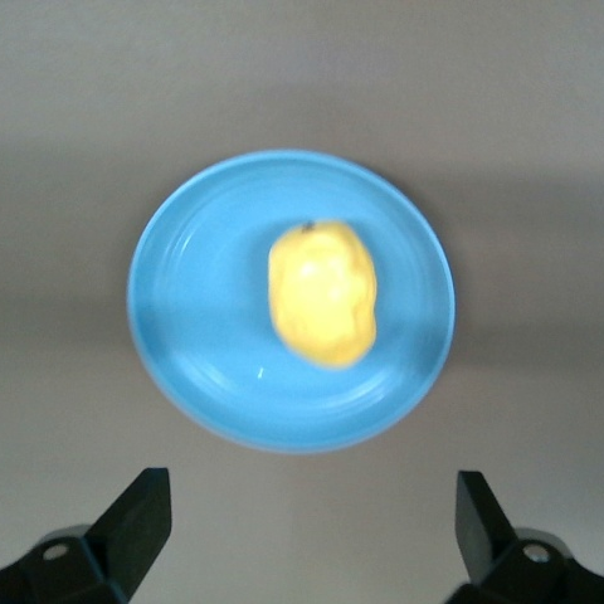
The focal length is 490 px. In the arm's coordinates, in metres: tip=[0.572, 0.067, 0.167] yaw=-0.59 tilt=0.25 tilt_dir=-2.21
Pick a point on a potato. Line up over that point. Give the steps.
Potato: pixel (324, 293)
Going straight down, the gripper lands at: (331, 335)
Offset right in the picture: about -0.003 m
Offset up in the picture: about 0.026 m
Picture right, in the arm's axes = (cos(yaw), sin(yaw)) = (cos(-0.59), sin(-0.59)) = (0.831, -0.556)
Picture up, in the arm's axes = (-sin(yaw), cos(yaw)) = (0.556, 0.831)
Move = offset right * picture right + offset up * picture up = -0.003 * (0.831, -0.556) + 0.026 * (0.556, 0.831) = (0.012, 0.023) m
New position = tip + move = (0.572, 0.067) + (0.012, 0.023) = (0.584, 0.090) m
Distance to move = sqrt(0.012^2 + 0.023^2) = 0.026 m
Lined up to begin with (within 0.02 m)? 0.026 >= 0.02, so no
